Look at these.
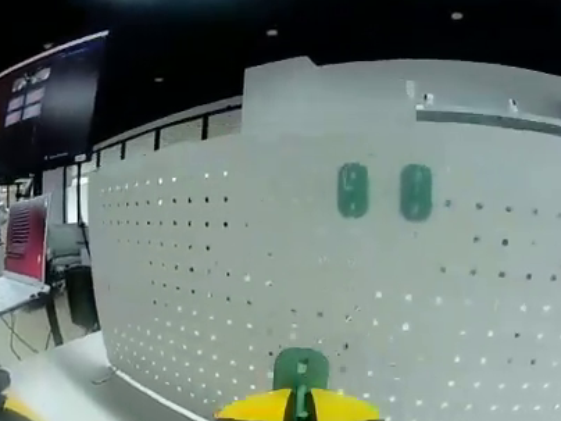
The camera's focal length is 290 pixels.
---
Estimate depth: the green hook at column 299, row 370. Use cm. 11.8 centimetres.
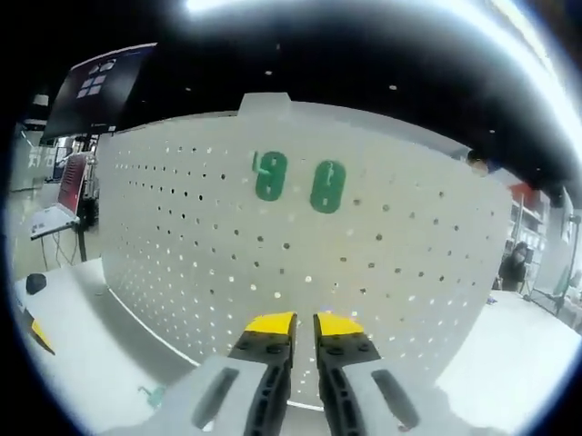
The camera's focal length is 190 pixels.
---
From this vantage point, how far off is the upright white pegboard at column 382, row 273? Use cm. 15.8 centimetres.
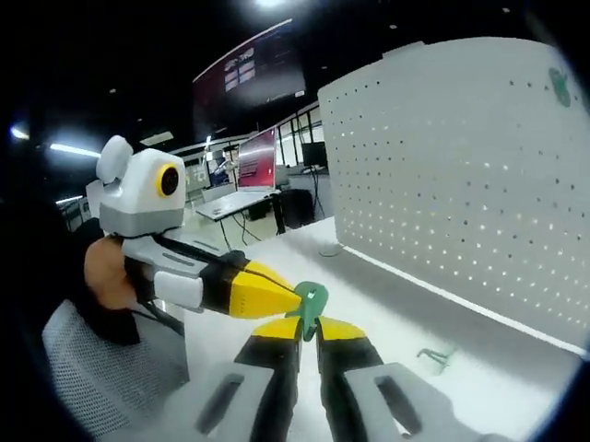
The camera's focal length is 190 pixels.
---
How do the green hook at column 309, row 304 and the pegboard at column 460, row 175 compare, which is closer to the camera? The green hook.
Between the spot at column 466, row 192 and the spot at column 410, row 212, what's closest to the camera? The spot at column 466, row 192.
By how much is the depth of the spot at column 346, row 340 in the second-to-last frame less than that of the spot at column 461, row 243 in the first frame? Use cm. 12.0 centimetres.
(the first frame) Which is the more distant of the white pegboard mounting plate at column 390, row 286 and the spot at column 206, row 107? The spot at column 206, row 107.
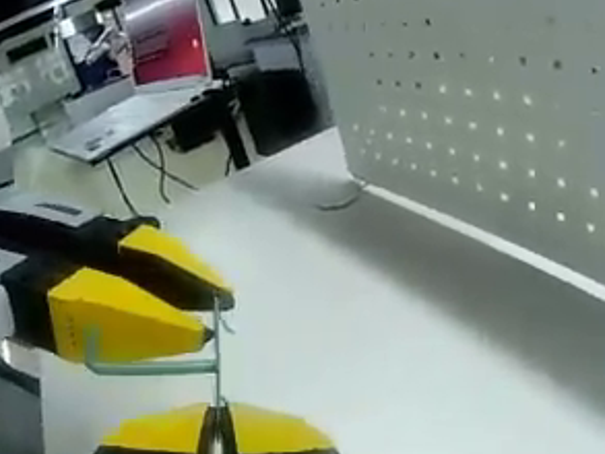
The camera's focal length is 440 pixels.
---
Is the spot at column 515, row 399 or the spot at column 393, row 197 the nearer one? The spot at column 515, row 399.
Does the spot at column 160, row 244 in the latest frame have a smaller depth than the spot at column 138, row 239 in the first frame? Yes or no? Yes.
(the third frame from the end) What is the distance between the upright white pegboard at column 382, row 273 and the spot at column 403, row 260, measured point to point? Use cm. 2.3 centimetres.
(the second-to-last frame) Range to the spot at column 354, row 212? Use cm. 38.8 centimetres.
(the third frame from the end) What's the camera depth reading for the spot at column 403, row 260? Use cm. 15.3 centimetres.
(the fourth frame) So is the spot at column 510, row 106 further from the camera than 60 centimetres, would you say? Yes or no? No.
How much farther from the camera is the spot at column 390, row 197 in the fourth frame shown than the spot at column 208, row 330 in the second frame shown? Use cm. 25.2 centimetres.
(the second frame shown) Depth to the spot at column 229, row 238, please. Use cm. 18.3 centimetres.
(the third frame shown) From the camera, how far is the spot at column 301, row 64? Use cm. 45.3 centimetres.
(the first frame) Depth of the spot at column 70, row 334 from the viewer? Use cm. 214.7 centimetres.
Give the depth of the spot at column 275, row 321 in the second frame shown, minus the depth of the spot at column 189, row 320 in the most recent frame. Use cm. -3.5 centimetres.
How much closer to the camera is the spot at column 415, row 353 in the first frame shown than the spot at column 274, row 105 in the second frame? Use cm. 232.4 centimetres.
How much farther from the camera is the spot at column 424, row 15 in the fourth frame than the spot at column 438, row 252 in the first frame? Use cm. 8.2 centimetres.
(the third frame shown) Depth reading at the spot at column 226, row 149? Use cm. 507.1 centimetres.
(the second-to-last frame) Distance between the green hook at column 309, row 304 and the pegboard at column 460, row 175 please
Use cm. 23.0 centimetres.
